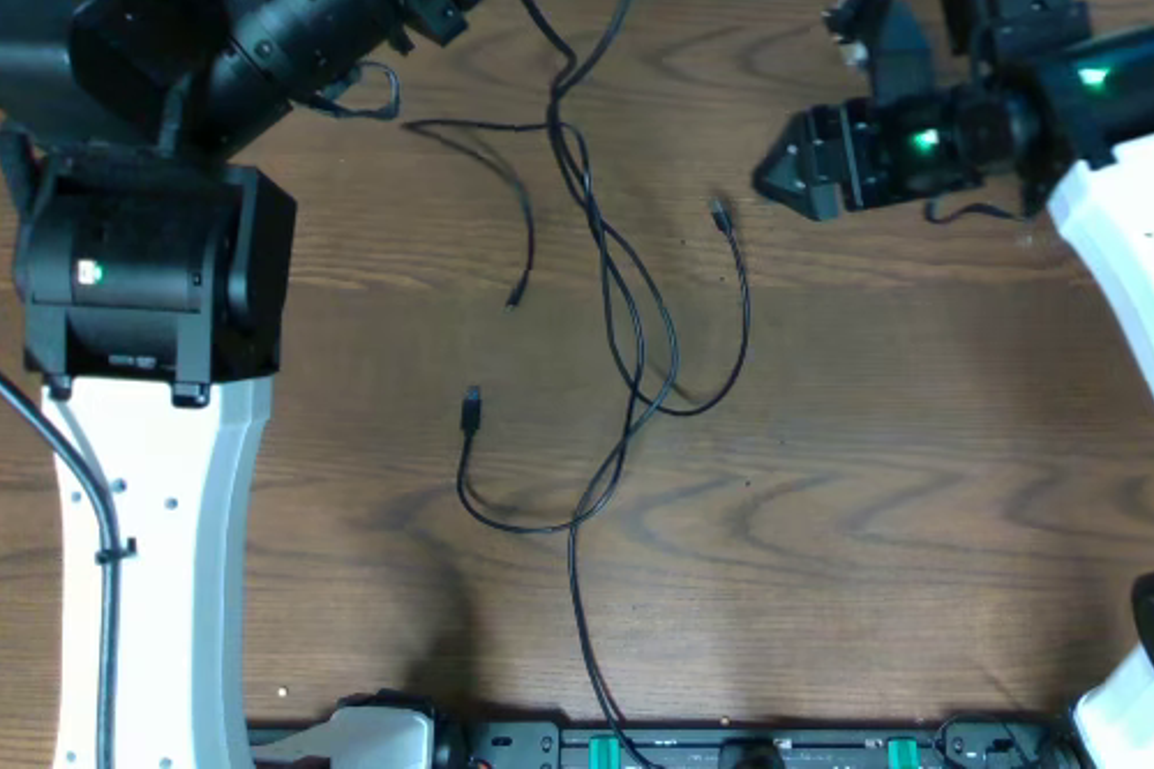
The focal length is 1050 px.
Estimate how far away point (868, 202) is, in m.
0.621
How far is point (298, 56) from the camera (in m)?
0.385
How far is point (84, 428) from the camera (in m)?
0.361
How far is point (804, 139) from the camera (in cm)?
63.1
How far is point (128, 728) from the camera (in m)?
0.367
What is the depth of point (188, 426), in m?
0.360
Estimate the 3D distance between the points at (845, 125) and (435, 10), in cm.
30.4
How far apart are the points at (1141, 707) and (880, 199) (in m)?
0.323
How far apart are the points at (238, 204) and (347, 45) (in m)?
0.073
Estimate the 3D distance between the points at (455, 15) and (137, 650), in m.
0.249
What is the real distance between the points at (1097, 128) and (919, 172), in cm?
15.1
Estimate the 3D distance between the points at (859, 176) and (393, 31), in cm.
30.5
